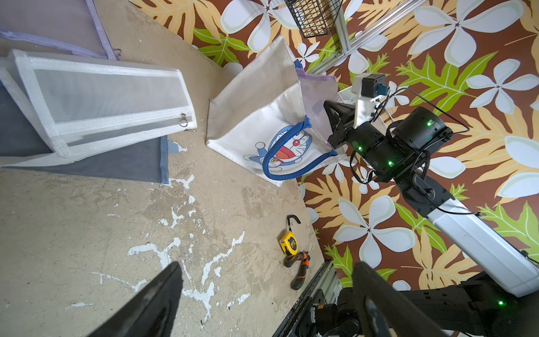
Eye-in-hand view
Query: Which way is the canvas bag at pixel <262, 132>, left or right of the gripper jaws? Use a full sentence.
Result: To center on the canvas bag at pixel <262, 132>, the arm must translate left.
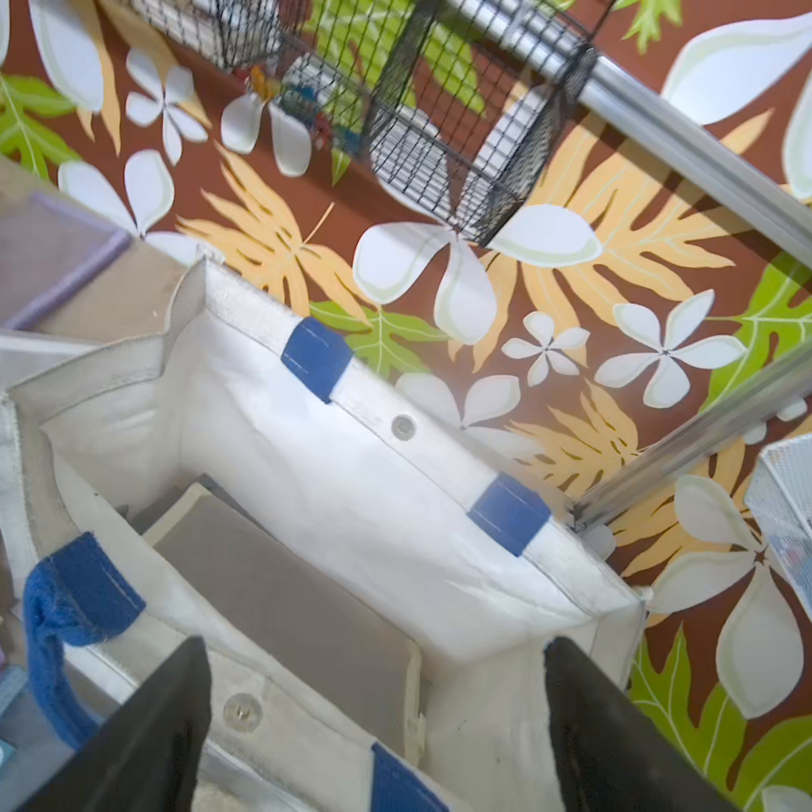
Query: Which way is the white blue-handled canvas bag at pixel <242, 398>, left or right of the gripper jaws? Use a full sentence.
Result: To center on the white blue-handled canvas bag at pixel <242, 398>, the arm must translate left.
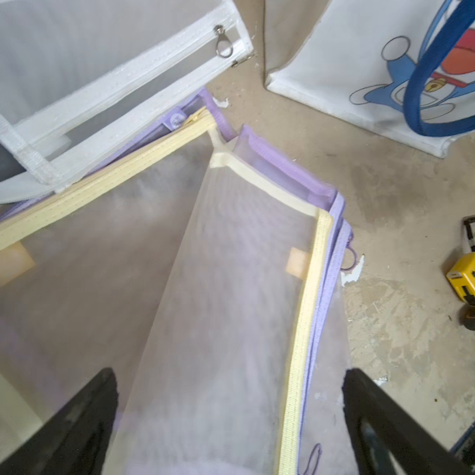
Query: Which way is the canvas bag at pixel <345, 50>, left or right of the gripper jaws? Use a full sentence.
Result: To center on the canvas bag at pixel <345, 50>, the arm must translate right.
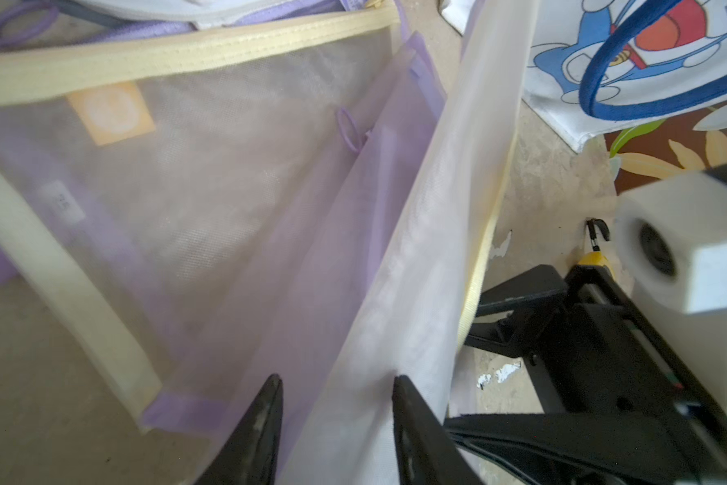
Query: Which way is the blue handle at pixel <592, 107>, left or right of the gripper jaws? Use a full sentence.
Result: To center on the blue handle at pixel <592, 107>, the arm must translate right.
